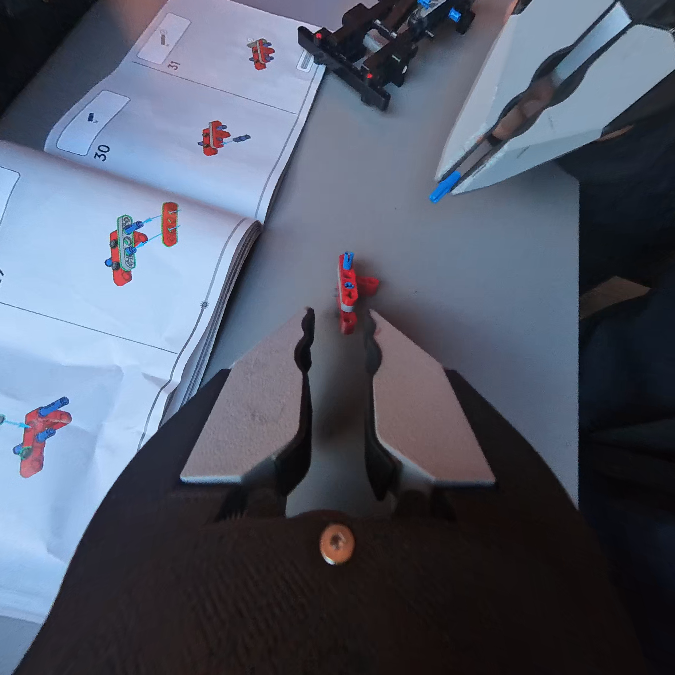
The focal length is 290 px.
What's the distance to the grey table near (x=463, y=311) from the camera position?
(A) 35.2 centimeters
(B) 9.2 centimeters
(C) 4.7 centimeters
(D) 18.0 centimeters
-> (D) 18.0 centimeters
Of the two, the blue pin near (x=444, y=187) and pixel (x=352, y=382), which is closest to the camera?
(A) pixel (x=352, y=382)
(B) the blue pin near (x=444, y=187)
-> (B) the blue pin near (x=444, y=187)
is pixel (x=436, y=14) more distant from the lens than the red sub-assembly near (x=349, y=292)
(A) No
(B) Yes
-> (B) Yes
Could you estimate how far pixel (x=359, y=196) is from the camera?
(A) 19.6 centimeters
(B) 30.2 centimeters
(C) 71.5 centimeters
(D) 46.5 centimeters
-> (A) 19.6 centimeters
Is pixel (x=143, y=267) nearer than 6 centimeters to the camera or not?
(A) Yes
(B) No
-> (B) No
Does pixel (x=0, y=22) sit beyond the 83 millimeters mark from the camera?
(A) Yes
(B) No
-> (A) Yes
